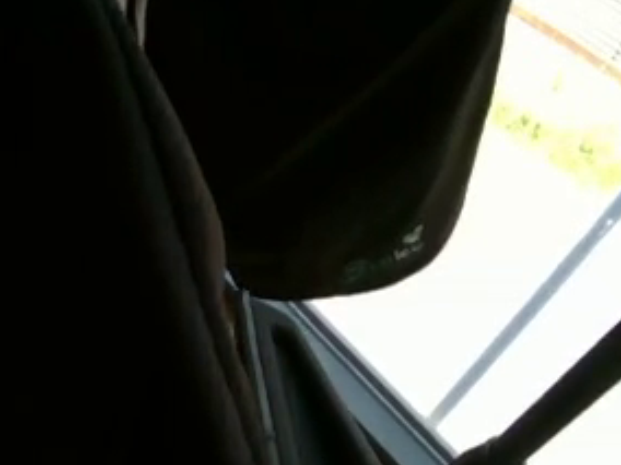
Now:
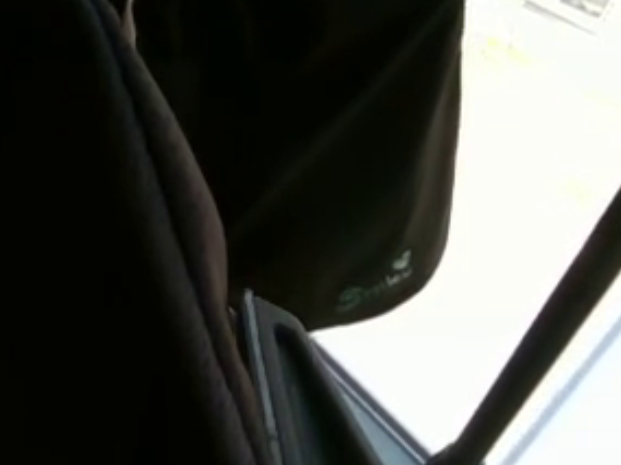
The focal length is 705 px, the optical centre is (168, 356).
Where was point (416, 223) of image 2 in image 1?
[433, 198]
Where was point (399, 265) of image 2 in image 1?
[409, 239]
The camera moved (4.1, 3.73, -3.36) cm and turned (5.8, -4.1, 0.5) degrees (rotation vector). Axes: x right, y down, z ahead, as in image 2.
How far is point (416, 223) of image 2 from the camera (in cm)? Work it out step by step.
Same point in image 1: (433, 198)
Lens distortion: small
With the camera's turn undone = (433, 198) rotated by (-5.8, 4.1, -0.5) degrees = (486, 265)
Disparity in x = 486 − 416 = 70 px
Pixels from centre = 486 − 168 = 318 px
Depth = (focal length × move right − pixels from centre × move ahead) ÷ disparity = (705 × 4.1 − 318 × (-3.36)) ÷ 70 = (2890.5 − (-1068.48)) ÷ 70 = 3958.98 ÷ 70 = 56.6 cm
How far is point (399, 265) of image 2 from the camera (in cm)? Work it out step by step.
Same point in image 1: (409, 239)
Lens distortion: small
With the camera's turn undone = (409, 239) rotated by (-5.8, 4.1, -0.5) degrees = (463, 307)
Disparity in x = 463 − 399 = 64 px
Pixels from centre = 463 − 168 = 295 px
Depth = (focal length × move right − pixels from centre × move ahead) ÷ disparity = (705 × 4.1 − 295 × (-3.36)) ÷ 64 = (2890.5 − (-991.2)) ÷ 64 = 3881.7 ÷ 64 = 60.7 cm
